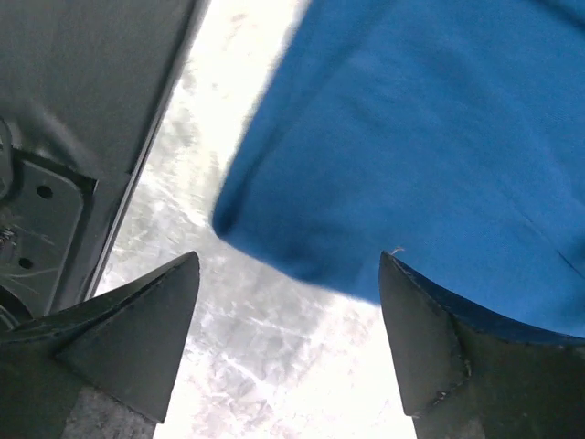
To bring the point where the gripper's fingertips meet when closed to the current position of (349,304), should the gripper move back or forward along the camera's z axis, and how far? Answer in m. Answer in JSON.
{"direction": "forward", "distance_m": 0.048}

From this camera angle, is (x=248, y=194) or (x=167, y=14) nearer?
(x=167, y=14)

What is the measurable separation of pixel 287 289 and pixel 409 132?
0.099 meters

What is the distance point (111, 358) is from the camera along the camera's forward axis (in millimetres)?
82

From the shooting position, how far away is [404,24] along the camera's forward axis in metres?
0.131

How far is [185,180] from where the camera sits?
0.158 m

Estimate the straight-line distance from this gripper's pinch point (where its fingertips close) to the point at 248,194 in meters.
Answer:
0.036

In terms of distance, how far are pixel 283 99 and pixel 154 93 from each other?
0.051 m

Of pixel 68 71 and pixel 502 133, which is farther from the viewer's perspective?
pixel 502 133

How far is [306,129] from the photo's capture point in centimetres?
14.8

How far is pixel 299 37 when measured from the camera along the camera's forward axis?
13.3 centimetres

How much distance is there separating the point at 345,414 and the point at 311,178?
177 mm

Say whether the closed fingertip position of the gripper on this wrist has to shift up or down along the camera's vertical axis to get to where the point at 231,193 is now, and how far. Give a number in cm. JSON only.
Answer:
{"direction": "up", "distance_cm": 2.9}

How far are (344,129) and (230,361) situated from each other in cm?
15.0

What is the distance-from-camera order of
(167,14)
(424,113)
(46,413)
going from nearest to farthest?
(46,413)
(167,14)
(424,113)

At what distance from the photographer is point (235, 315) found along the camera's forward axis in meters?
0.196

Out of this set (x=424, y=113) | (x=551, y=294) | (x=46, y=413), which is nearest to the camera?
(x=46, y=413)

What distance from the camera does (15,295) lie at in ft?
0.552

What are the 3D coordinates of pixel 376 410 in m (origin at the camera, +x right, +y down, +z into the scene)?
(0.052, 0.132, 0.245)

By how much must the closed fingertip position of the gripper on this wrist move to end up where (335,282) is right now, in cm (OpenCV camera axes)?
(2.4, 1.4, 3.4)

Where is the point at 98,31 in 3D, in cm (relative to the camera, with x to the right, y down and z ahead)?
(-7.3, -6.7, 12.8)

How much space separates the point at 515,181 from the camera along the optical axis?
16.5 centimetres

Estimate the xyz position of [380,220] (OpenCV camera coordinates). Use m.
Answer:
(0.038, 0.002, 0.170)

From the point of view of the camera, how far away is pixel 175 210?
16.4cm

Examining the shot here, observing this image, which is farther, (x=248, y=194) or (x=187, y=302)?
(x=248, y=194)

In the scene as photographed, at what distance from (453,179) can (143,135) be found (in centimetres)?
13.6

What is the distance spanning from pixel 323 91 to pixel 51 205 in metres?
0.121
